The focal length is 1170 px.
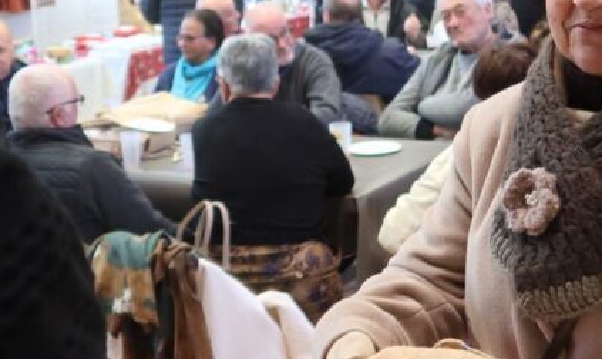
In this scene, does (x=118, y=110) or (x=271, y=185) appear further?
(x=118, y=110)

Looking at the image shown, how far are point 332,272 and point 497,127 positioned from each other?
2.36 metres

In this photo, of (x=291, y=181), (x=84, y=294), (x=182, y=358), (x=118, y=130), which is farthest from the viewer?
(x=118, y=130)

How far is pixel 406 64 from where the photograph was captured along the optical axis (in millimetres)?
5982

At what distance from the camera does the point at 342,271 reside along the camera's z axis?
4477mm

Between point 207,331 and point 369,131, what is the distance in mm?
2575

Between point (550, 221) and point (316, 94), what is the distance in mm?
3798

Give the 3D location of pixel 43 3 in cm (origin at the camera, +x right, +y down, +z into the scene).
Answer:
(-173, -118, 783)

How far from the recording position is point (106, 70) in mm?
7258

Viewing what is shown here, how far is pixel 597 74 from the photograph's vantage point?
1.69 meters

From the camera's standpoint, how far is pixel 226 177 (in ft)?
12.9

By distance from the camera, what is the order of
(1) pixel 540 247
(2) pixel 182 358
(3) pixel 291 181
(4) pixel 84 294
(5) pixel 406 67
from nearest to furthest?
(4) pixel 84 294
(1) pixel 540 247
(2) pixel 182 358
(3) pixel 291 181
(5) pixel 406 67

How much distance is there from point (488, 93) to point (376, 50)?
1.85 meters

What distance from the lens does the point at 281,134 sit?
3957mm

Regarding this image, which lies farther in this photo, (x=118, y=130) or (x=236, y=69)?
(x=118, y=130)

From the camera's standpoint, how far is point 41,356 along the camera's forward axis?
52 centimetres

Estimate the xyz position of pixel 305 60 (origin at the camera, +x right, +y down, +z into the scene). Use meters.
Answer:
(0.02, -0.55, 5.45)

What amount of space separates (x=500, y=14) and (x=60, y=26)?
301 cm

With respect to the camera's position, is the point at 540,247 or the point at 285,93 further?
the point at 285,93

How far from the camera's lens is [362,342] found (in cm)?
162

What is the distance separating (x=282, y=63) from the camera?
5.46 m

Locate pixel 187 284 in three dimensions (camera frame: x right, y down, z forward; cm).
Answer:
(-30, 28, 310)

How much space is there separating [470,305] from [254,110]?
7.61 ft
